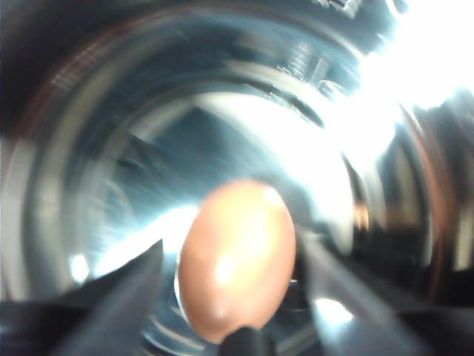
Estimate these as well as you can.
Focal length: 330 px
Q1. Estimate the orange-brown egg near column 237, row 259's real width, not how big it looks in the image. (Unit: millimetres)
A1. Approximately 46 mm.

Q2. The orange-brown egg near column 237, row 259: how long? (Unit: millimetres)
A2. Approximately 70 mm.

